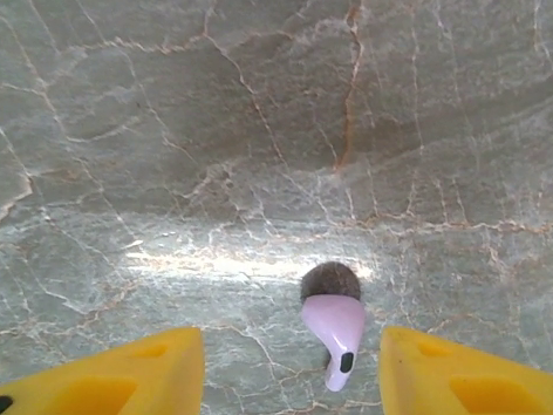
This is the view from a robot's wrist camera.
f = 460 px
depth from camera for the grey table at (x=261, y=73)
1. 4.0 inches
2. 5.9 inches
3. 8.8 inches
1. 4.0 inches
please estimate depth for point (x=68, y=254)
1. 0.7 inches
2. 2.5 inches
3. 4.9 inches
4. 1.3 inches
3. 4.9 inches
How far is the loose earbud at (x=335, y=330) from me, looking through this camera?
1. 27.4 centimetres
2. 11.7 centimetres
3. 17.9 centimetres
2. 11.7 centimetres
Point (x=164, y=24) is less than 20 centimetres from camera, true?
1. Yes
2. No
1. Yes
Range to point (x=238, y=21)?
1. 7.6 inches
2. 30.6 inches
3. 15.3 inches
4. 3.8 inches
4. 3.8 inches
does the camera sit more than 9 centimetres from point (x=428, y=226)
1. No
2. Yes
2. Yes
